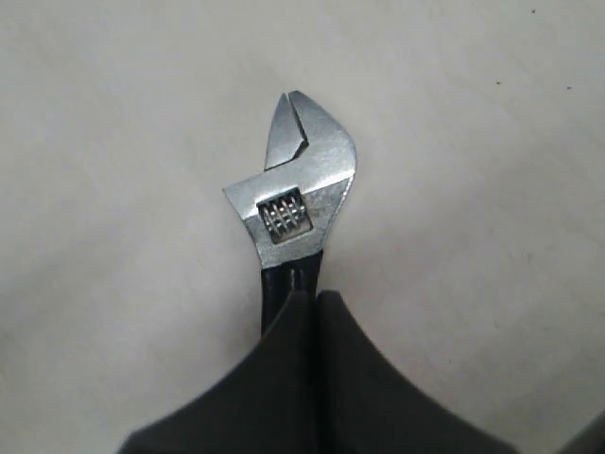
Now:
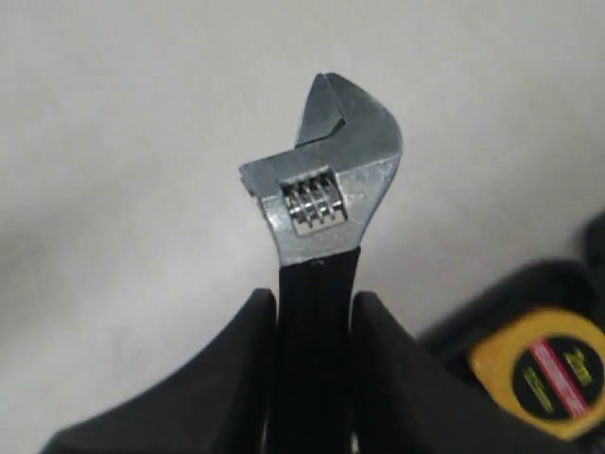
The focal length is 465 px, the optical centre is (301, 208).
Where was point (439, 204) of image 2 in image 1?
[577, 265]
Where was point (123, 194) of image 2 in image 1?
[126, 272]
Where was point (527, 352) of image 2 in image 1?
out of view
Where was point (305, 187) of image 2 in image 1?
moved
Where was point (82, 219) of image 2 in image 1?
[68, 312]
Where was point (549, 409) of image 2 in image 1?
out of view
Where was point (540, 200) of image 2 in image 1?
out of view
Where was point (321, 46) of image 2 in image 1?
[396, 49]
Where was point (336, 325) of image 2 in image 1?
moved
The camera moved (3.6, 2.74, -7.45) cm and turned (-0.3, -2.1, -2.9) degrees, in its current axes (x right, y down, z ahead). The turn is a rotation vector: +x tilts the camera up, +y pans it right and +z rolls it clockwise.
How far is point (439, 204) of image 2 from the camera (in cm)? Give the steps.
Same point in image 1: (577, 265)
Lens distortion: small
Without the rotation = (577, 265) rotated by (0.3, 2.1, 2.9) degrees = (597, 278)
Shift in x = 597 - 439 = 158 px
Pixels from centre = 597 - 301 = 296 px
Depth = (focal length * move right - pixels from centre * move ahead) / shift = (465 * 3.6 - 296 * (-7.45)) / 158 = (1674 - (-2205.2)) / 158 = 3879.2 / 158 = 24.6 cm
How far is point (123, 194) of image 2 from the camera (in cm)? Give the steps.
Same point in image 1: (126, 272)
Lens distortion: small
Without the rotation = (126, 272) rotated by (0.3, 2.1, 2.9) degrees = (142, 260)
Shift in y = 260 - 194 = 66 px
Pixels from centre = 260 - 208 = 52 px
Depth = (focal length * move down - pixels from centre * move ahead) / shift = (465 * 2.74 - 52 * (-7.45)) / 66 = (1274.1 - (-387.4)) / 66 = 1661.5 / 66 = 25.2 cm
